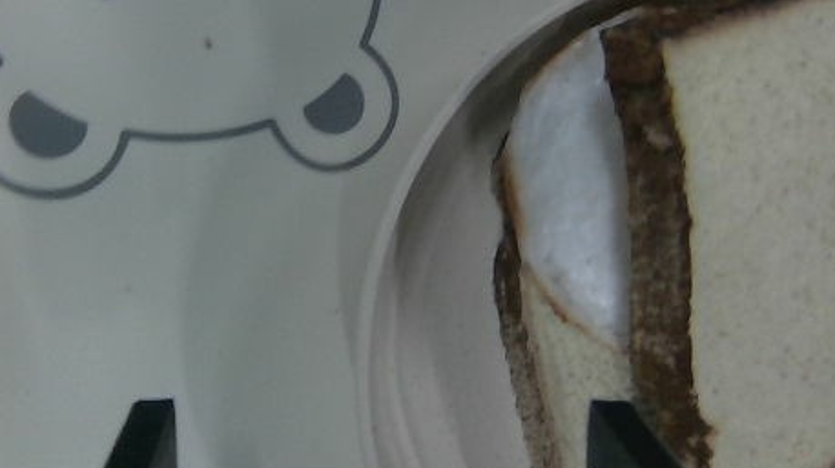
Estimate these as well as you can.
> What's the left-right separation from the fingertips to the bread @ (753,102)?
[A] right 8.7 cm
[B] left 8.7 cm
A
> How far should the end effector advance along its axis to be level with the bread @ (753,102)?
[A] 3.8 cm
[B] 8.1 cm
A
> I want to point straight at the bread @ (753,102). In my camera view, up or down?
[A] up
[B] down
A
